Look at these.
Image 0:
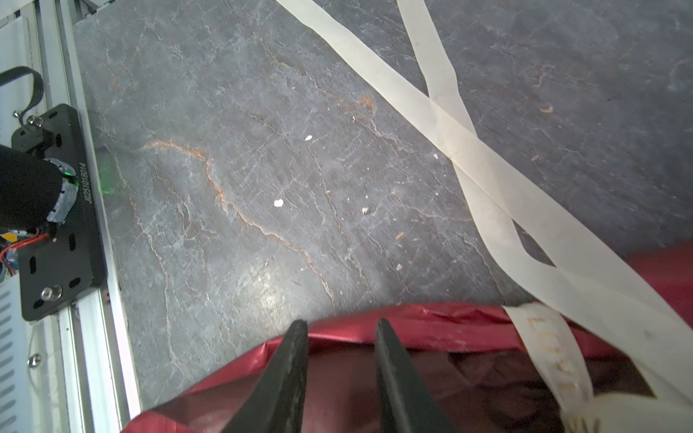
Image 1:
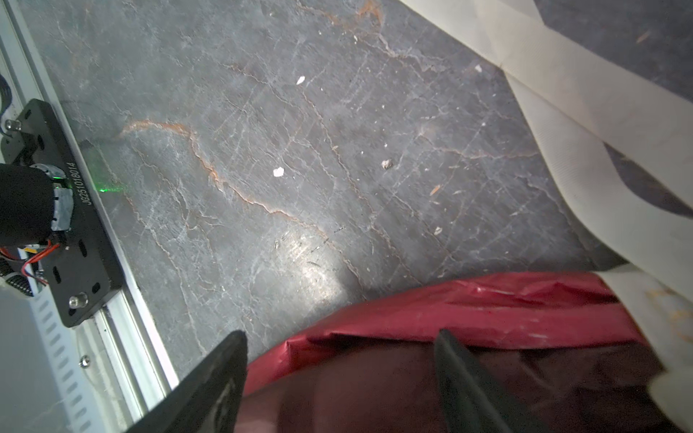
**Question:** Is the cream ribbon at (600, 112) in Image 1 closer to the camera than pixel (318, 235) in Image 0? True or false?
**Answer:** True.

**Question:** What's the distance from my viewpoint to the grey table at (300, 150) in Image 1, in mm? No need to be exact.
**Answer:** 163 millimeters.

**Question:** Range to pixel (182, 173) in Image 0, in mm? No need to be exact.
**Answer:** 226 millimeters.

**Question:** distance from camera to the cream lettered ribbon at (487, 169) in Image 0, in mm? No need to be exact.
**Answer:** 184 millimeters.

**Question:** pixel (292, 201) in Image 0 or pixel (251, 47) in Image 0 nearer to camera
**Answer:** Pixel (292, 201) in Image 0.

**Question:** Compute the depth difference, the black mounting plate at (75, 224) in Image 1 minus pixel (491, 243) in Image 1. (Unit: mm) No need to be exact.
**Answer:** 77 millimeters.

